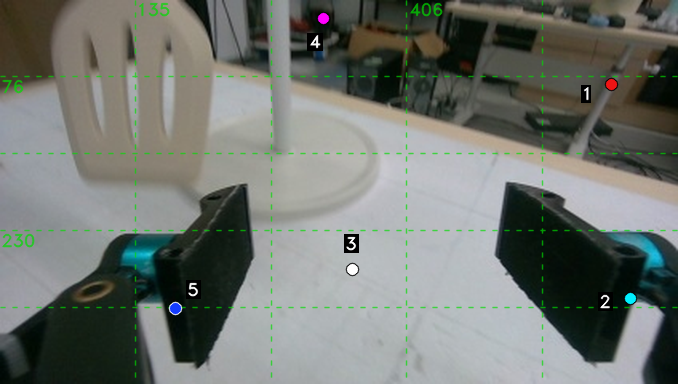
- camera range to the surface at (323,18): 3.25 m
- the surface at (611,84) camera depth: 1.54 m
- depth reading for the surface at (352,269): 0.26 m
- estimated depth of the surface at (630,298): 0.06 m
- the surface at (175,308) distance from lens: 0.07 m
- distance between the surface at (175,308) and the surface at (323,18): 3.58 m
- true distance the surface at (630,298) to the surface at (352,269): 0.20 m
